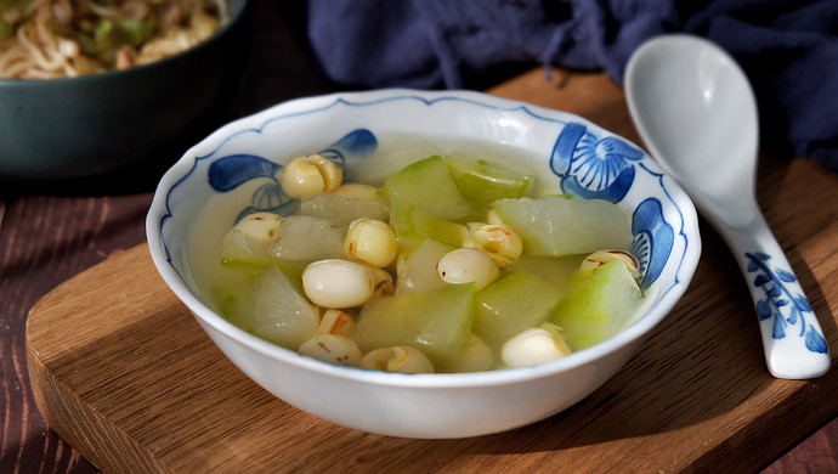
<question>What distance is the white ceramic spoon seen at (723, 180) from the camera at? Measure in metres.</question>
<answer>About 0.476 metres from the camera.</answer>
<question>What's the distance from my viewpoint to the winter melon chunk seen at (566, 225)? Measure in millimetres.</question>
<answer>It's 386 millimetres away.</answer>
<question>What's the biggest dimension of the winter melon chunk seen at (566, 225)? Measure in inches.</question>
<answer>It measures roughly 1.5 inches.</answer>
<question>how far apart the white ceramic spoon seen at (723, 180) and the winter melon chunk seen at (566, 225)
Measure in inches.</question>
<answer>~4.4 inches</answer>
